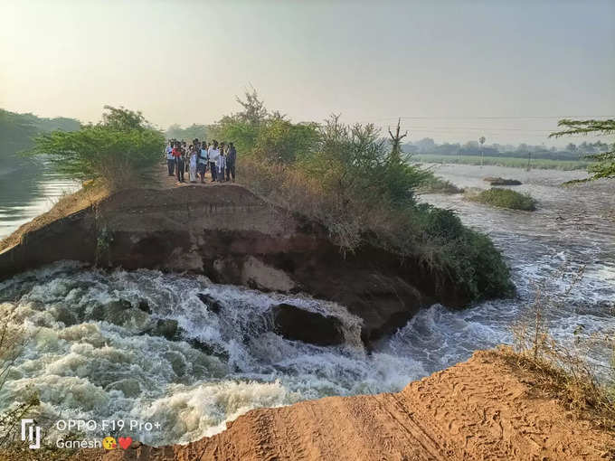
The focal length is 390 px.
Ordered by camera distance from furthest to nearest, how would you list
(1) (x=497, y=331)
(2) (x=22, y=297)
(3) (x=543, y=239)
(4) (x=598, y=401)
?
(3) (x=543, y=239) > (1) (x=497, y=331) > (2) (x=22, y=297) > (4) (x=598, y=401)

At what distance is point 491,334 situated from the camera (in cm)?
1020

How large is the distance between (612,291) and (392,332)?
26.7 ft

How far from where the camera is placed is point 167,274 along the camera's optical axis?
10.4 meters

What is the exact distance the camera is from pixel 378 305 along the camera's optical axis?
1047 centimetres

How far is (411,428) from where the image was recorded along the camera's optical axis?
4668mm

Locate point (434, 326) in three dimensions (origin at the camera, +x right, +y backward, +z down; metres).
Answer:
(3.52, -10.77, 2.66)

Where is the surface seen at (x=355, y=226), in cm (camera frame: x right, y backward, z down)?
(140, -1126, -12)

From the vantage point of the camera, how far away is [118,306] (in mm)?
8672

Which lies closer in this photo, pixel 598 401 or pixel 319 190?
pixel 598 401

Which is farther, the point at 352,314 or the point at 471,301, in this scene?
the point at 471,301

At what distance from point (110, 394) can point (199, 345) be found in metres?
2.33

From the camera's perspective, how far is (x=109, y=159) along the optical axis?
11.4 meters

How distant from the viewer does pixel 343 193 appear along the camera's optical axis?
1186 centimetres

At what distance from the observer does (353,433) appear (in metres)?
4.61

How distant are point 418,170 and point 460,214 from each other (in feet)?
46.9

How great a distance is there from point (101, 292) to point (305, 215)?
5626 mm

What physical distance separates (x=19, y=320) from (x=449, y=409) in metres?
8.12

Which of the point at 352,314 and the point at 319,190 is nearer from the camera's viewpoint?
the point at 352,314

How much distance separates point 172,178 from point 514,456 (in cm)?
1178

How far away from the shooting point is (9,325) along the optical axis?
7.41 metres

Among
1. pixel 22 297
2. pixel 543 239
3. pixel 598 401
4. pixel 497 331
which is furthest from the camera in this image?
pixel 543 239

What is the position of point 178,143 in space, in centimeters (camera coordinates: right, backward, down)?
(-419, -1267, -284)
